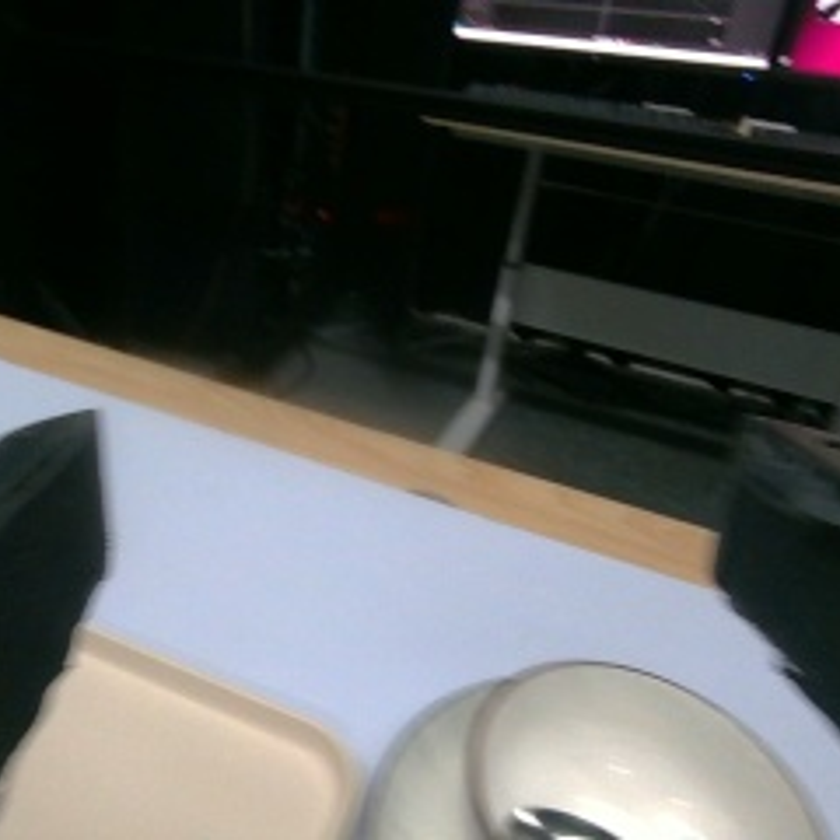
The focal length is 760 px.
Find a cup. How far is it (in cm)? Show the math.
Location: (624, 750)
Edges: (390, 750), (764, 750)
Size in pixels = 764 - 390 = 374 px
Physical size ≈ 14.0 cm
Depth = focal length × physical size / size in pixels = 760 × 14.0 / 374 = 28.4 cm
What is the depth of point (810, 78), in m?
1.349
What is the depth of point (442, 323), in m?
2.388
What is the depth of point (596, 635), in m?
0.421
